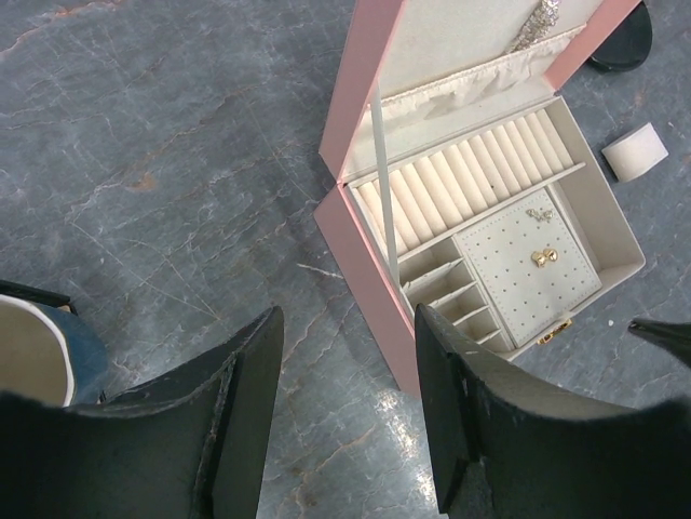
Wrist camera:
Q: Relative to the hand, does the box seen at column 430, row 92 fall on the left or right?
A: Right for the box seen at column 430, row 92.
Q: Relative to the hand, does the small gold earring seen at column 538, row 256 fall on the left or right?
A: Right for the small gold earring seen at column 538, row 256.
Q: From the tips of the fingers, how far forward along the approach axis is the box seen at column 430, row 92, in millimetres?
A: Estimated 182 mm.
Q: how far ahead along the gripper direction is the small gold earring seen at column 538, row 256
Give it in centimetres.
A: About 13.6 cm, forward only.
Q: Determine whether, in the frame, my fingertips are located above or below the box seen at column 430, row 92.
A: The fingertips appear below the box seen at column 430, row 92 in the frame.
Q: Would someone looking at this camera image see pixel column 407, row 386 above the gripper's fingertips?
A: No.
